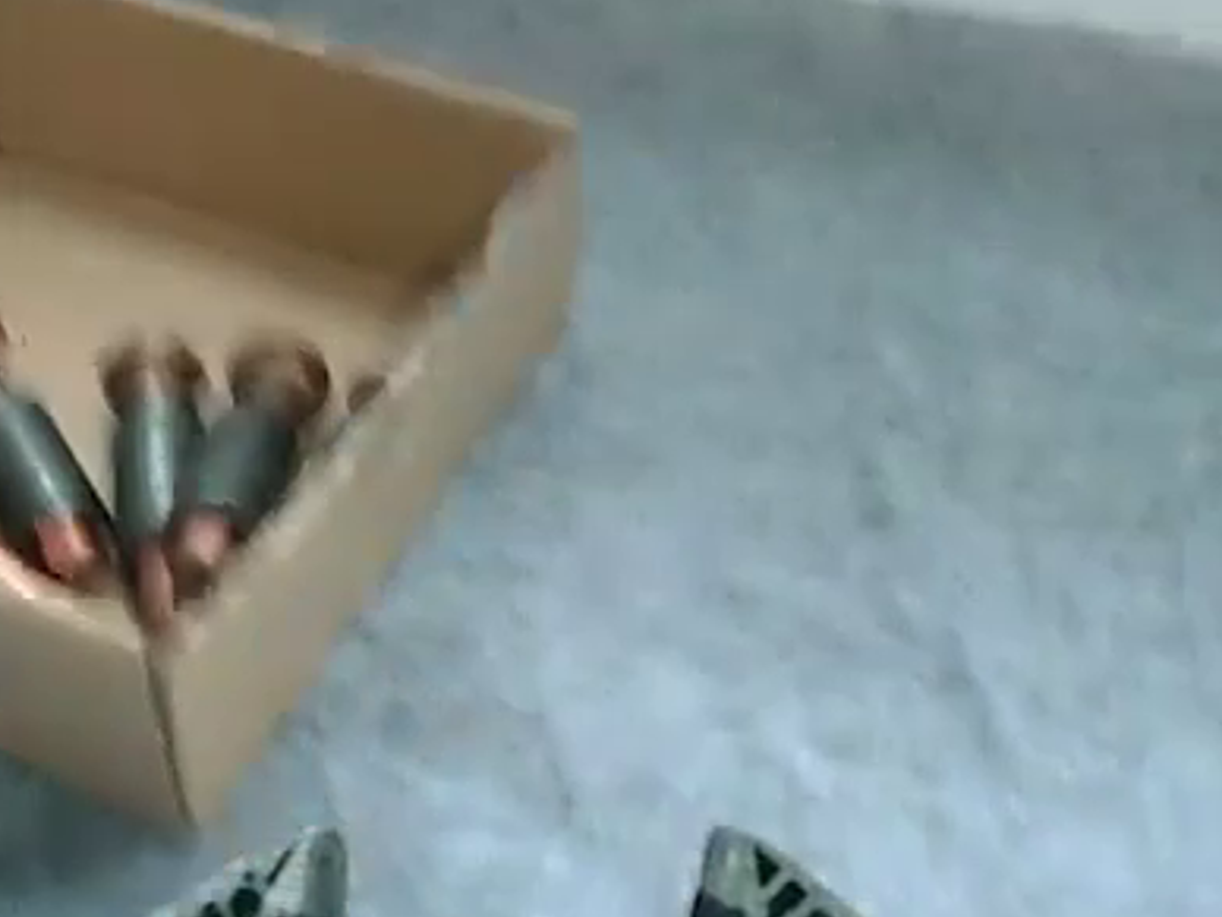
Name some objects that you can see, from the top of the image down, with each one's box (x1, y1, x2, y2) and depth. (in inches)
- black and copper cylinder: [167, 334, 331, 602]; 10.2 in
- black and copper cylinder: [101, 337, 208, 630]; 10.8 in

